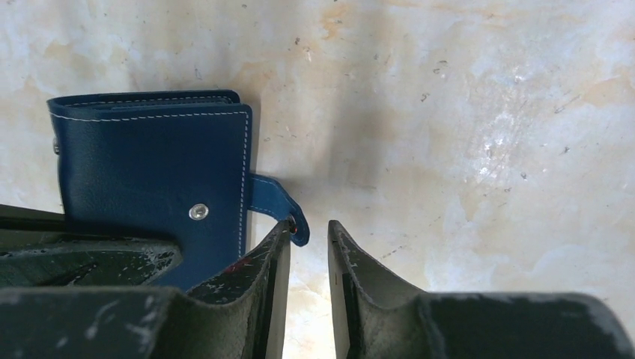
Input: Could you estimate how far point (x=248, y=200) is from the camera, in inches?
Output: 6.7
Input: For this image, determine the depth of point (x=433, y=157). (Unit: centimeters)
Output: 14.6
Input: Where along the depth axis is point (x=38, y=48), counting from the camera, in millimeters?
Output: 179
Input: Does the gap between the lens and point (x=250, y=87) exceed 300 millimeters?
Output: no
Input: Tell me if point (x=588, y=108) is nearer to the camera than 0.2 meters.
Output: yes
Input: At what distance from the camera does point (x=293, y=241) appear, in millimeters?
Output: 163
